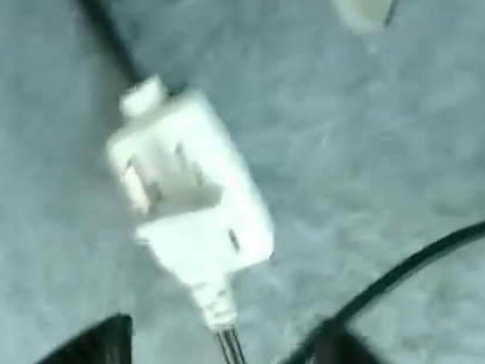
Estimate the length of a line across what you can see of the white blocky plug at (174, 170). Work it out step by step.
Real size ~ 5.7 cm
Edge pixels: (129, 90), (233, 274)
Size in the image = sqrt((233 - 129)**2 + (274 - 90)**2) = 211 px
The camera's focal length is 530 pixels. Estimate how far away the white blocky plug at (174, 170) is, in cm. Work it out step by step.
Depth = focal length * real size / size in the image = 530 * 5.7 / 211 = 14.3 cm
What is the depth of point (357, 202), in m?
0.153
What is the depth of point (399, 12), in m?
0.127
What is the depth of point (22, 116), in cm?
15.7
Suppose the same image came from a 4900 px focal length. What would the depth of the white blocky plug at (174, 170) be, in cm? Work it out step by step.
Depth = focal length * real size / size in the image = 4900 * 5.7 / 211 = 132.4 cm
